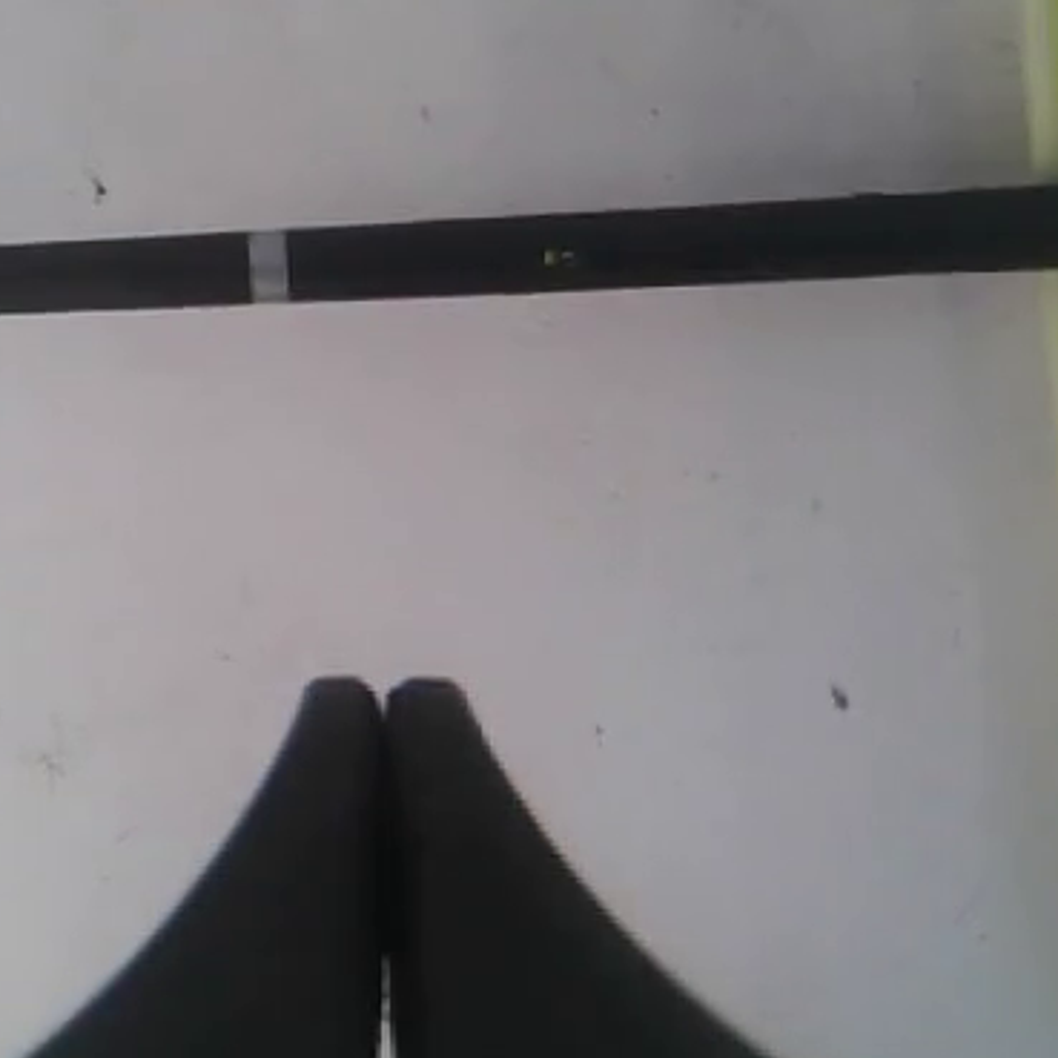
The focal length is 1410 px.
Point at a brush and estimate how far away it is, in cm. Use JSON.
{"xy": [540, 253], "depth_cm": 18.4}
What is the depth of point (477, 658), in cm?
23.1
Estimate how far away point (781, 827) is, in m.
0.246
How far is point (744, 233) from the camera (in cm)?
19.1
